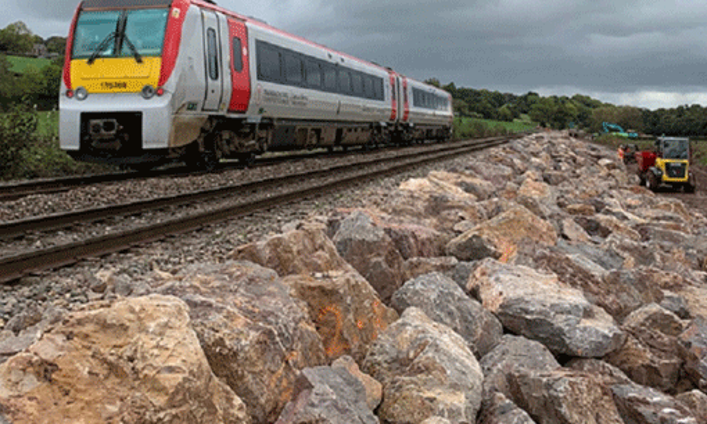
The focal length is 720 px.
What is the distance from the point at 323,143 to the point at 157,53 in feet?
33.9

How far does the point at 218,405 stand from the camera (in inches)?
110

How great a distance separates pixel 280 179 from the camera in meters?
13.7

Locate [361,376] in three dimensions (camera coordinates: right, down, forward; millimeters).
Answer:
(38, 780, 3477)

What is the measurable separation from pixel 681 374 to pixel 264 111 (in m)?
14.2

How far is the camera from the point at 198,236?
819 centimetres

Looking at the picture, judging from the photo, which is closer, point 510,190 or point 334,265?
point 334,265

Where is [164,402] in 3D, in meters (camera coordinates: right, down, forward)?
(-0.65, 0.66, 2.56)

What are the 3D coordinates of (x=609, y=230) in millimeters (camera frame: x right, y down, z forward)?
(3587, 262, 10022)

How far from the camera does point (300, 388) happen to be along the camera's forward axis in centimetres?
309

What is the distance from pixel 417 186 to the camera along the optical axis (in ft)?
34.2

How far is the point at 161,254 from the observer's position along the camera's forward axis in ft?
23.3

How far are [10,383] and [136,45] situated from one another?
12.1m

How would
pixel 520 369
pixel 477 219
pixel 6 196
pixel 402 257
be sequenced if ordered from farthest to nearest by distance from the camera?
pixel 6 196, pixel 477 219, pixel 402 257, pixel 520 369

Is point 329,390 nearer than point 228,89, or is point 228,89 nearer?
point 329,390

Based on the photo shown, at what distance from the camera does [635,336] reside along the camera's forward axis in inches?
191

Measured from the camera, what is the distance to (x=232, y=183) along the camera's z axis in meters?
13.5

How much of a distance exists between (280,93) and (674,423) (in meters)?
15.9

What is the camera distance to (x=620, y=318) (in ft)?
18.2

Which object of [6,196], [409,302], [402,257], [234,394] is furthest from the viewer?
[6,196]

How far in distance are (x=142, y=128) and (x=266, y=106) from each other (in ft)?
16.1

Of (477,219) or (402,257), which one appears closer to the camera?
(402,257)

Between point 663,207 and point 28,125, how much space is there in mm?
14353
